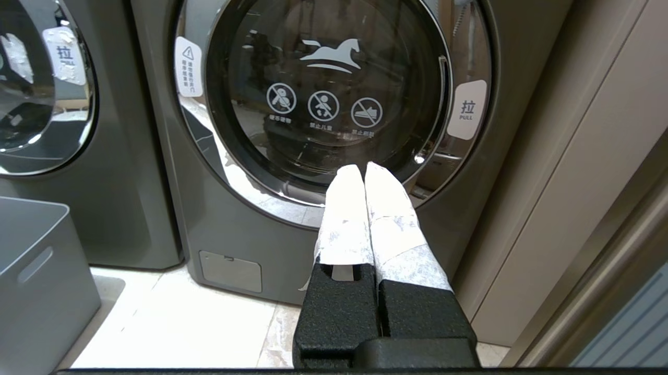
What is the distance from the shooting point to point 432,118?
1.913 ft

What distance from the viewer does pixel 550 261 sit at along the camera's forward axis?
2.234ft

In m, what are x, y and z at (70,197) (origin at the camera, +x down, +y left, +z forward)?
(0.023, 0.632, 0.794)

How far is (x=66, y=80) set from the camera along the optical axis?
63.1 cm

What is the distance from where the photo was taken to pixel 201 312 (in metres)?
0.858

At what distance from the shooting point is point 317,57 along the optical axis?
1.799 ft

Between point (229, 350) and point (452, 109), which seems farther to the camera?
point (229, 350)

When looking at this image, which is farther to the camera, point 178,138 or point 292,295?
point 292,295

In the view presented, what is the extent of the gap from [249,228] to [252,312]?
0.258 meters

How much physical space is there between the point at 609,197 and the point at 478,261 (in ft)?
0.922

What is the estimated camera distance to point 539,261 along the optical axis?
0.689m

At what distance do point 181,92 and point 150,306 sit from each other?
573mm

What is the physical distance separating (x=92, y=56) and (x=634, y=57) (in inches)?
34.60

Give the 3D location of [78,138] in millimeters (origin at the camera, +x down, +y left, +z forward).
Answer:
(-102, 539, 698)

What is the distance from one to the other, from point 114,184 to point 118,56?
0.298 metres

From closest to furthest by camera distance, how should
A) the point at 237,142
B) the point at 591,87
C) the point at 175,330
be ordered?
the point at 591,87
the point at 237,142
the point at 175,330

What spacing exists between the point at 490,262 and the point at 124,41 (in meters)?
0.850

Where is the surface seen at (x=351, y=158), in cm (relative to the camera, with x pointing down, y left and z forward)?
(-5.5, -2.9, 63.9)

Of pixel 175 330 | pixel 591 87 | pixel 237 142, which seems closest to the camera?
pixel 591 87

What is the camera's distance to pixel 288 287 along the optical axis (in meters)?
0.854

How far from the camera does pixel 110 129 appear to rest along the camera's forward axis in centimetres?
69.3

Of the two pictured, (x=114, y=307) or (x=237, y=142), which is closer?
(x=237, y=142)

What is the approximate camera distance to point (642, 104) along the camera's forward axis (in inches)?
19.54
